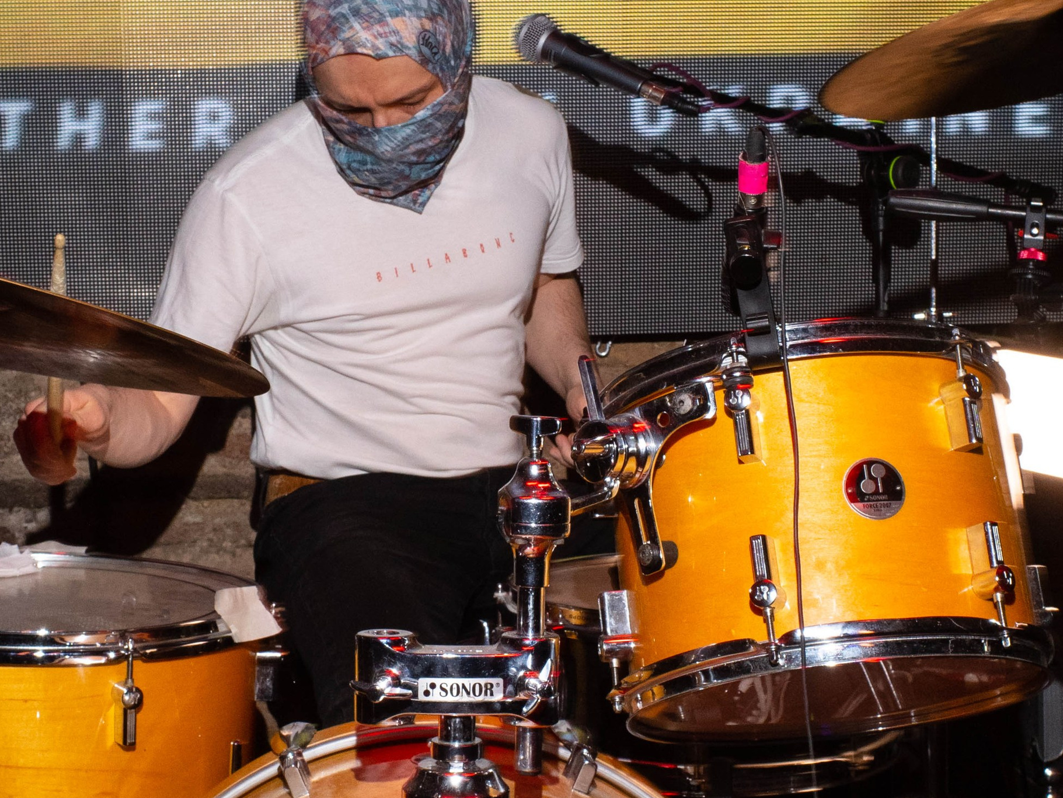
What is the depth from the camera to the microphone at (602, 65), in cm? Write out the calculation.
Edges: (520, 21), (673, 103)
Actual size parallel to the image plane ≈ 17.1 cm
Size in the image = √((673 - 520)² + (103 - 21)²) = 174 px
Focal length ≈ 1740 px
Depth = focal length · actual size / size in the image = 1740 · 17.1 / 174 = 171.0 cm
